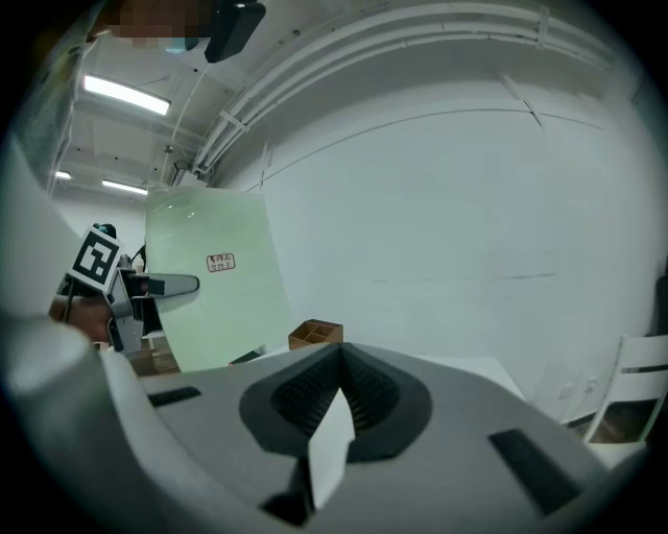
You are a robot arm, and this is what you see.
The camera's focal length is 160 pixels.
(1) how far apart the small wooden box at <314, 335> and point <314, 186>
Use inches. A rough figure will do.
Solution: Approximately 41in
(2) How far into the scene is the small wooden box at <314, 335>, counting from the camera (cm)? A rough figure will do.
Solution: Approximately 64cm
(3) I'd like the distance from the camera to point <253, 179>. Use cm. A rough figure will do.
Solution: Approximately 166cm
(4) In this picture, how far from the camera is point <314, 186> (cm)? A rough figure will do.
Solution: Approximately 113cm
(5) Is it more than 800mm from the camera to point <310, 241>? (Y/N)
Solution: Y
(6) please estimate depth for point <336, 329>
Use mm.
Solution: Approximately 648mm
